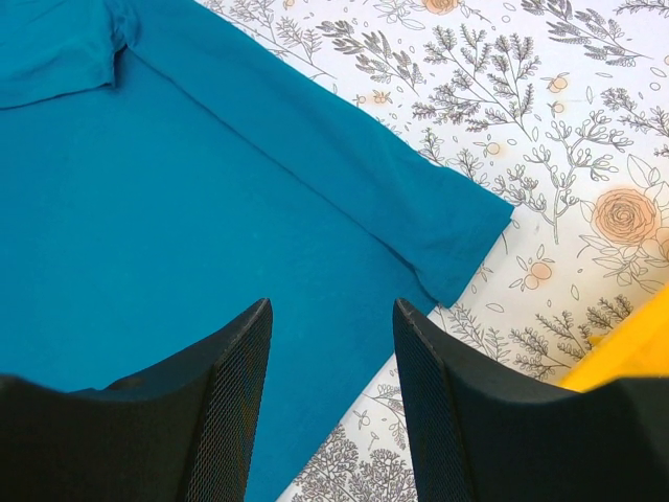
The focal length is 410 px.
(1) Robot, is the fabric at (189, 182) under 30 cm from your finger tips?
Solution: Yes
